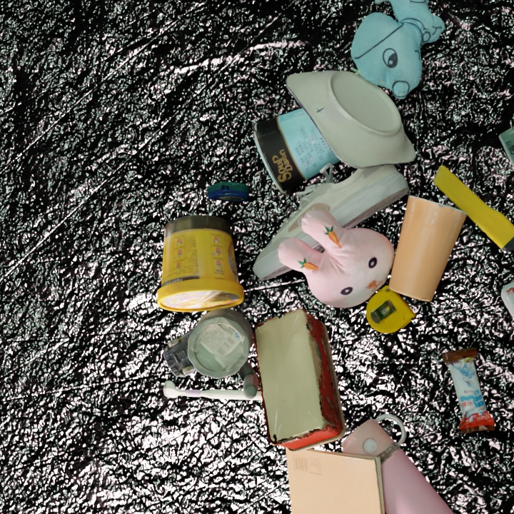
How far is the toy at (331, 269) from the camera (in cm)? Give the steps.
Edge pixels: (301, 219), (380, 288)
True size ≈ 13.4 cm
Apparent size = √((380 − 301)² + (288 − 219)²) = 105 px
Focal length ≈ 660 px
Distance from the camera = focal length × true size ÷ apparent size = 660 × 13.4 ÷ 105 = 84.2 cm
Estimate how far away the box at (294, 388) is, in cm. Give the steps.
Edge pixels: (285, 313), (309, 448)
True size ≈ 17.7 cm
Apparent size = √((309 − 285)² + (448 − 313)²) = 137 px
Distance from the camera = focal length × true size ÷ apparent size = 660 × 17.7 ÷ 137 = 85.3 cm
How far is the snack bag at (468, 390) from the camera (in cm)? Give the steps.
Edge pixels: (458, 350), (478, 431)
True size ≈ 10.5 cm
Apparent size = √((478 − 458)² + (431 − 350)²) = 83 px
Distance from the camera = focal length × true size ÷ apparent size = 660 × 10.5 ÷ 83 = 83.5 cm
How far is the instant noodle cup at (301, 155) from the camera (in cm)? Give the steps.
Edge pixels: (256, 121), (300, 186)
True size ≈ 10.8 cm
Apparent size = √((300 − 256)² + (186 − 121)²) = 78 px
Distance from the camera = focal length × true size ÷ apparent size = 660 × 10.8 ÷ 78 = 91.4 cm
